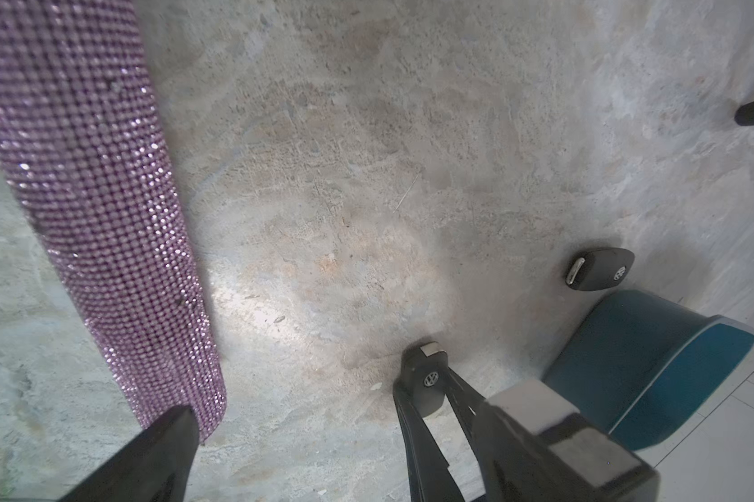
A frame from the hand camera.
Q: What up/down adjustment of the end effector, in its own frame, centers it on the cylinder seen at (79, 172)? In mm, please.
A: Up 69 mm
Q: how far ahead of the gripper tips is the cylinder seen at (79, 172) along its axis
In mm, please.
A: 14 mm
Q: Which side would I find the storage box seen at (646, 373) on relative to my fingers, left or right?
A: Right
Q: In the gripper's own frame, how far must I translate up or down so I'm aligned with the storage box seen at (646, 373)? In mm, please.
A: Down 109 mm
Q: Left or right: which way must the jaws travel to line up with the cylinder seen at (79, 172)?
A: Left
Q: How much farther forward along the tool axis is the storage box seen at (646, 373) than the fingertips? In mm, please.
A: 111 mm
